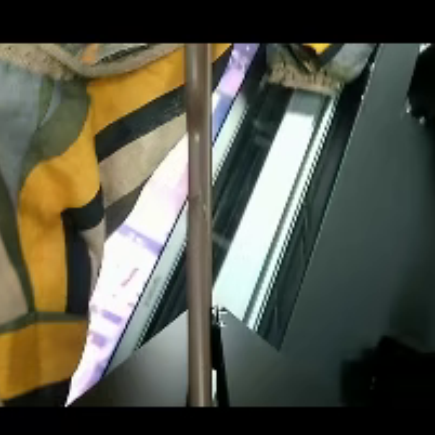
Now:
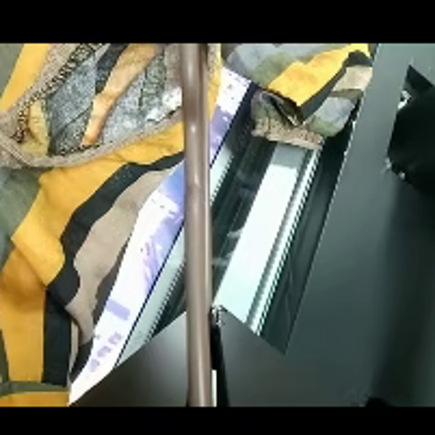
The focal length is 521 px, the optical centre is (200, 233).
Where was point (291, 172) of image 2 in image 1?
[308, 120]
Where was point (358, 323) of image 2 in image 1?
[373, 266]
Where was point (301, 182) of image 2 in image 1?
[319, 130]
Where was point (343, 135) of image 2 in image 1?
[360, 81]
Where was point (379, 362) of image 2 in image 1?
[395, 303]
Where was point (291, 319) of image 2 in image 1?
[305, 261]
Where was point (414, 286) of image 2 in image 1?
[432, 230]
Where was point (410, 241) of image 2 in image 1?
[429, 186]
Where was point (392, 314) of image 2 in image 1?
[409, 258]
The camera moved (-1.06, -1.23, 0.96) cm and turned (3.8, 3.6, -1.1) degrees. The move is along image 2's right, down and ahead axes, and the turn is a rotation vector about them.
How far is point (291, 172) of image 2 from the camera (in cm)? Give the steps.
In image 1: (308, 120)
Lens distortion: small
Without the rotation = (308, 120) rotated by (-3.8, -3.6, 1.1) degrees = (275, 158)
Parallax in x = 275 - 291 = -16 px
Pixels from centre = 275 - 200 = 75 px
Depth = (focal length * move right - pixels from centre * move ahead) / parallax = (521 * (-1.06) - 75 * 0.96) / (-16) = (-552.26 - 72) / (-16) = -624.26 / (-16) = 39.0 cm
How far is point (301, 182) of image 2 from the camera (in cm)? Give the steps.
In image 1: (319, 130)
Lens distortion: small
Without the rotation = (319, 130) rotated by (-3.8, -3.6, 1.1) degrees = (285, 168)
Parallax in x = 285 - 301 = -16 px
Pixels from centre = 285 - 200 = 85 px
Depth = (focal length * move right - pixels from centre * move ahead) / parallax = (521 * (-1.06) - 85 * 0.96) / (-16) = (-552.26 - 81.6) / (-16) = -633.86 / (-16) = 39.6 cm
